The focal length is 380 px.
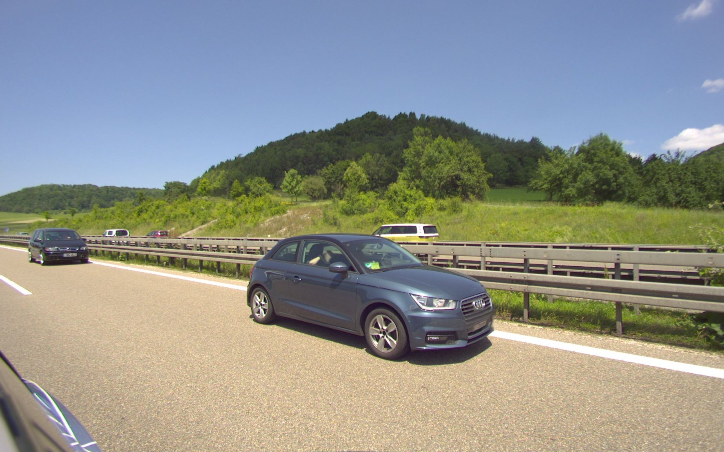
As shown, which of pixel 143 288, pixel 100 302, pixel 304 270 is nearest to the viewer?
pixel 304 270

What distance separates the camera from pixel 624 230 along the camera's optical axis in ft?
79.4

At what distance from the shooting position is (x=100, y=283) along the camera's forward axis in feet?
36.0

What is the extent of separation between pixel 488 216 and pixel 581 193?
22843mm

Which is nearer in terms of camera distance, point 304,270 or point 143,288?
point 304,270

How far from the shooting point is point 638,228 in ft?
78.7

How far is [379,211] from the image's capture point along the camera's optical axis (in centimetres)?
4202

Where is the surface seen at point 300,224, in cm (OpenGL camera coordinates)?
(-735, 1, -4976)

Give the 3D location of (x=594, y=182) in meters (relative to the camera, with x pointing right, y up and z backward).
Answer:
(29.44, 5.13, -46.62)

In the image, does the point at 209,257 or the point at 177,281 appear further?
the point at 209,257

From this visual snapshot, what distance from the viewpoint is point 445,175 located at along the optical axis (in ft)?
171

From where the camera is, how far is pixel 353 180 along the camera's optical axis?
1856 inches

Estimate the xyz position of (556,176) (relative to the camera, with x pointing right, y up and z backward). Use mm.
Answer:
(26997, 6351, -50697)

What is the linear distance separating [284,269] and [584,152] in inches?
2209

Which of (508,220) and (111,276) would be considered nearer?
(111,276)

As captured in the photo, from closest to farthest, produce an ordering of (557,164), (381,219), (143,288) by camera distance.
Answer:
(143,288) < (381,219) < (557,164)

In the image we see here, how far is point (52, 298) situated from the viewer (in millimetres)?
8459

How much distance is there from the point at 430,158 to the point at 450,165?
3213 mm

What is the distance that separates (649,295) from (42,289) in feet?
42.6

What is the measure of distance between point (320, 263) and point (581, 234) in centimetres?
2514

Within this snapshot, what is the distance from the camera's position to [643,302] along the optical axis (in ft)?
16.6

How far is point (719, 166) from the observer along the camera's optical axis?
145 feet

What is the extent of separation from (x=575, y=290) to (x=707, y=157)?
184 feet
